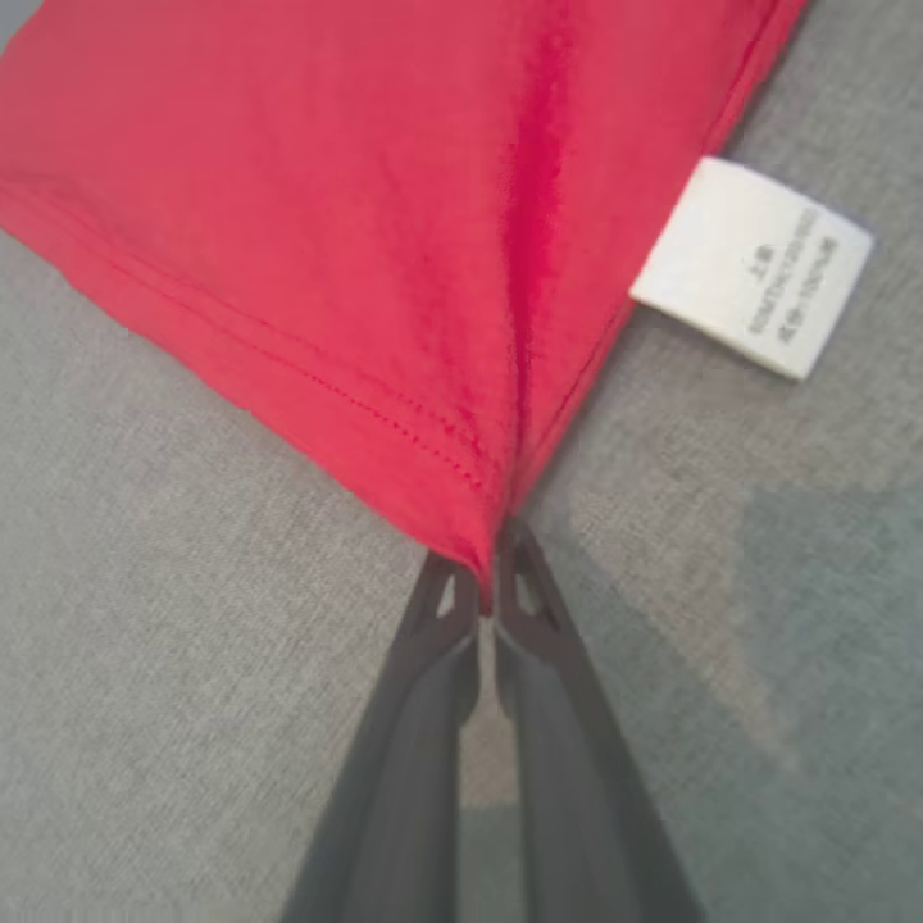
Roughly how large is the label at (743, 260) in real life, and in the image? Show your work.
Actual size ≈ 3.0 cm
Edges: (669, 221), (842, 312)
Size in pixels = √((842 - 669)² + (312 - 221)²) = 195 px
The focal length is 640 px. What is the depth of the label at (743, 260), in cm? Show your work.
Depth = focal length × actual size / size in pixels = 640 × 3.0 / 195 = 9.8 cm
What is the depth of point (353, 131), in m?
0.13
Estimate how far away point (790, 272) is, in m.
0.10
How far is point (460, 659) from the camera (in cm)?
7.7
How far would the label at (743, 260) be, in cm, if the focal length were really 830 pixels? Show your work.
Depth = focal length × actual size / size in pixels = 830 × 3.0 / 195 = 12.8 cm
